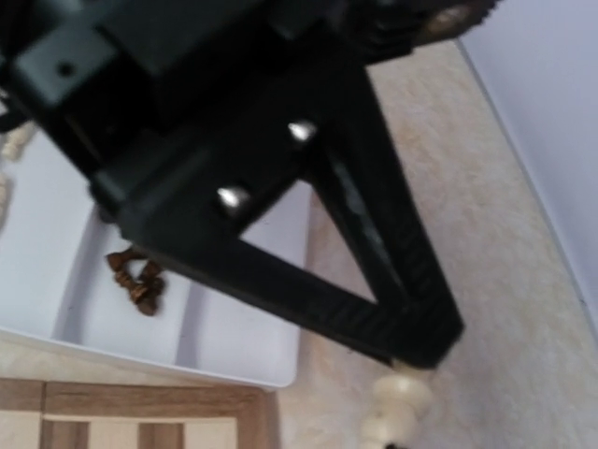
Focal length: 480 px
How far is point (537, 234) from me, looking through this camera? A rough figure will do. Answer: 51 cm
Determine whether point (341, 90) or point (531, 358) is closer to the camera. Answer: point (341, 90)
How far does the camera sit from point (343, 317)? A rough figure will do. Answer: 10 cm
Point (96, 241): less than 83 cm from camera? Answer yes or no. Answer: yes
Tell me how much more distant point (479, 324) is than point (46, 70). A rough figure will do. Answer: 36 cm
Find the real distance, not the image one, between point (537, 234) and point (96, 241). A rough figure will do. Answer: 46 cm
